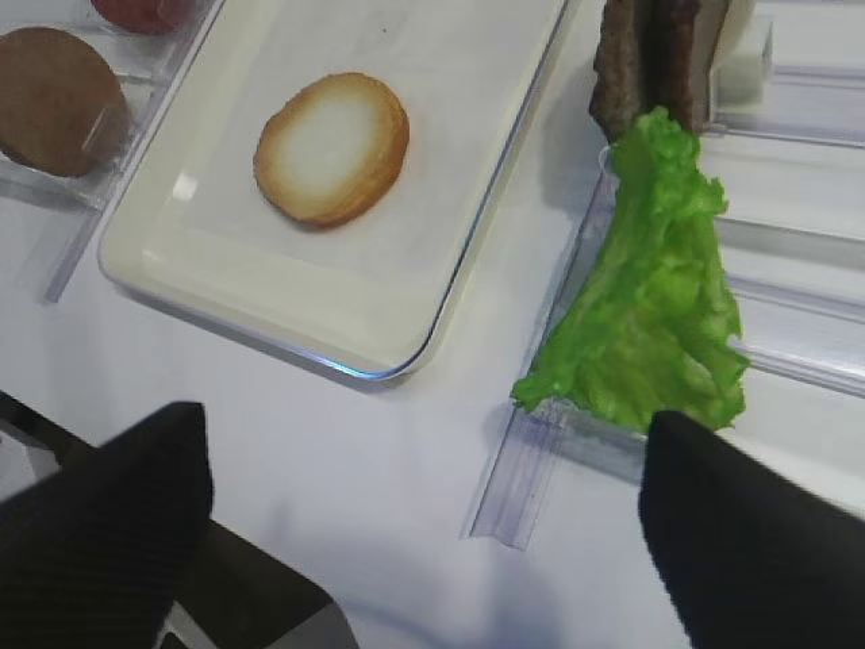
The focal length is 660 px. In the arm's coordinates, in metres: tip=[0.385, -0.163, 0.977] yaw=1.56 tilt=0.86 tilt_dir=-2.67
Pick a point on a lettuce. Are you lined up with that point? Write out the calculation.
Lettuce: at (638, 348)
Going straight down, the gripper lands at: (634, 502)
Offset right in the image ≈ 0.016 m
Offset up in the image ≈ 0.049 m
Image right, in the arm's axes = (cos(yaw), sin(yaw)) = (cos(1.56), sin(1.56)) = (0.011, 1.000)
Image up, in the arm's axes = (-sin(yaw), cos(yaw)) = (-1.000, 0.011)
Move = offset right × image right + offset up × image up = 0.016 × (0.011, 1.000) + 0.049 × (-1.000, 0.011) = (-0.049, 0.017) m
Goal = tip + move = (0.385, -0.163) + (-0.049, 0.017) = (0.336, -0.146) m
Distance to move = √((-0.049)² + 0.017²) = 0.052 m
Lined up (within 0.02 m)? 0.052 ≥ 0.02, so no
